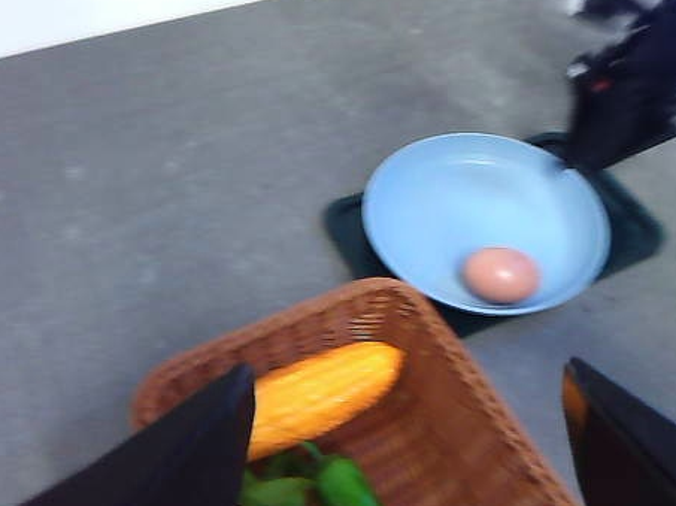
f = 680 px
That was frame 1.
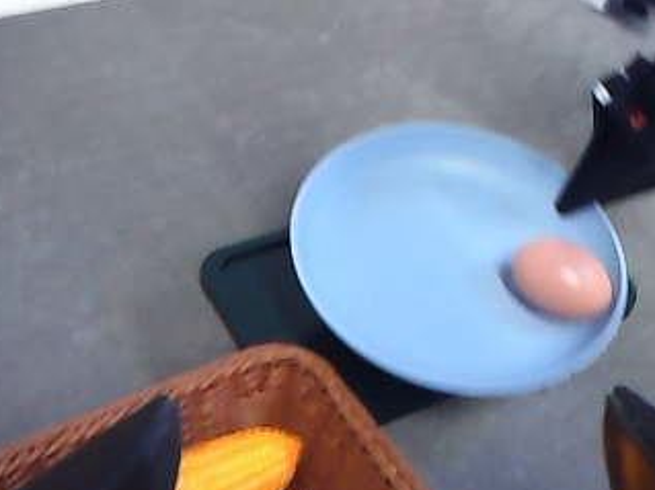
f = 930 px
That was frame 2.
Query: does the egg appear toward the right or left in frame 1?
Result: right
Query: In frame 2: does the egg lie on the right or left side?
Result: right
